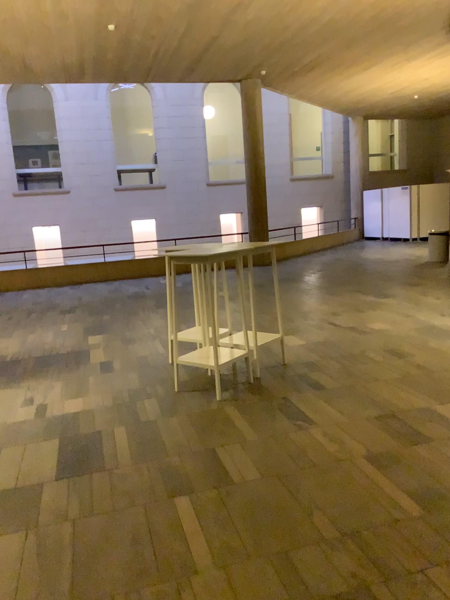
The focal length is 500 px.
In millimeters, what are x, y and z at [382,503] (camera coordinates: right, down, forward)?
(775, 1033, 2439)

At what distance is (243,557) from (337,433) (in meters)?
1.30

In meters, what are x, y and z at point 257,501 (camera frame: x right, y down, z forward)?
(0.17, 1.06, 2.54)

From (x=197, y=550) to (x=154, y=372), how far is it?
261 cm

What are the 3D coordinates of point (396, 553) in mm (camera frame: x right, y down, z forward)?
(726, 1096, 2098)

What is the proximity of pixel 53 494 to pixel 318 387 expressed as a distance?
2.20 meters

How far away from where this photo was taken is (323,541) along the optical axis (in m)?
2.20

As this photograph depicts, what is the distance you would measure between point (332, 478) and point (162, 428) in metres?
1.30

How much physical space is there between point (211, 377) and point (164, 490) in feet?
5.64

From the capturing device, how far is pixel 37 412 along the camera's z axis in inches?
156

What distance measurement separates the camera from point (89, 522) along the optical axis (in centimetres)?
246

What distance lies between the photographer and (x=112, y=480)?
285 centimetres

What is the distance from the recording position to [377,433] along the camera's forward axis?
3.19 metres

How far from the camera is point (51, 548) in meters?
2.28

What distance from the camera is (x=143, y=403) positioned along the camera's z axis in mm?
4008

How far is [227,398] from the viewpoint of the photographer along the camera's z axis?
13.0ft

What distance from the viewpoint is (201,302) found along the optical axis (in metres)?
4.38
